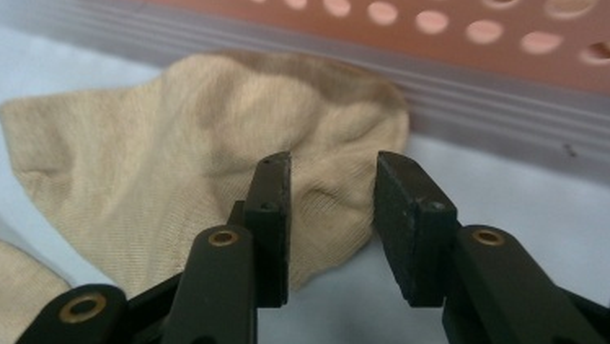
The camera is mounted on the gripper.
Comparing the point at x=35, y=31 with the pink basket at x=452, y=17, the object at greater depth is the point at x=35, y=31.
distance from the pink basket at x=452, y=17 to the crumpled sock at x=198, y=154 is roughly 9 centimetres
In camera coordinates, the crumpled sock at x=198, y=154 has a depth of 11 centimetres.
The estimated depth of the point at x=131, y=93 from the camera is 14 centimetres.
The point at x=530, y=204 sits 11 centimetres from the camera.
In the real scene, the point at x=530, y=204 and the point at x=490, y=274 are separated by 6 centimetres, point to point.
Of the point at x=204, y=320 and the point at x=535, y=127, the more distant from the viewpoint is the point at x=535, y=127.
